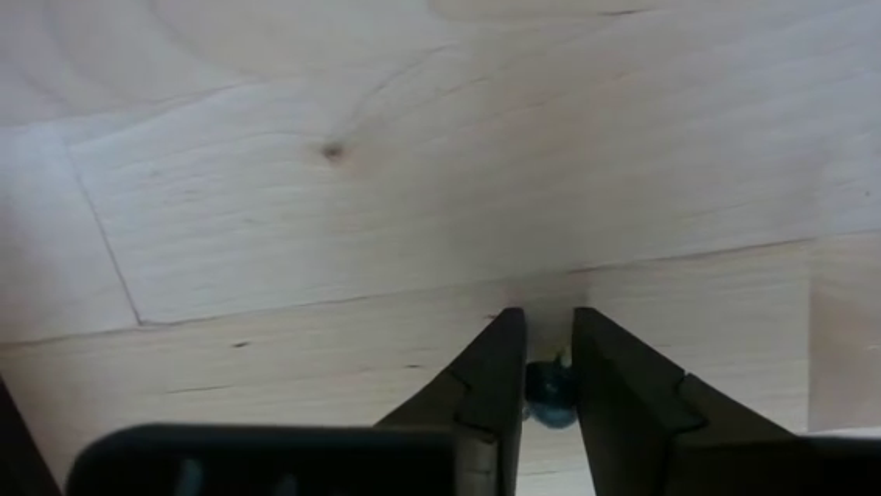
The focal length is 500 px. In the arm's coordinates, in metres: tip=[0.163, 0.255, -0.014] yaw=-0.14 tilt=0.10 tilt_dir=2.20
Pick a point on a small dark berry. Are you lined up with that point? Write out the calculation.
Small dark berry: at (547, 392)
Spot straight below the gripper: (548, 334)
Offset right in the picture ≈ 0.000 m
Offset up in the picture ≈ -0.008 m
Picture right, in the arm's axes = (cos(yaw), sin(yaw)) = (cos(-0.14), sin(-0.14)) = (0.990, -0.140)
Picture up, in the arm's axes = (-sin(yaw), cos(yaw)) = (0.140, 0.990)
Move = offset right × picture right + offset up × picture up = 0.000 × (0.990, -0.140) + (-0.008) × (0.140, 0.990) = (-0.001, -0.008) m
New position = tip + move = (0.163, 0.255) + (-0.001, -0.008) = (0.162, 0.247) m
Distance to move = √((-0.001)² + (-0.008)²) = 0.008 m
Lined up (within 0.02 m)? 0.008 < 0.02, so yes
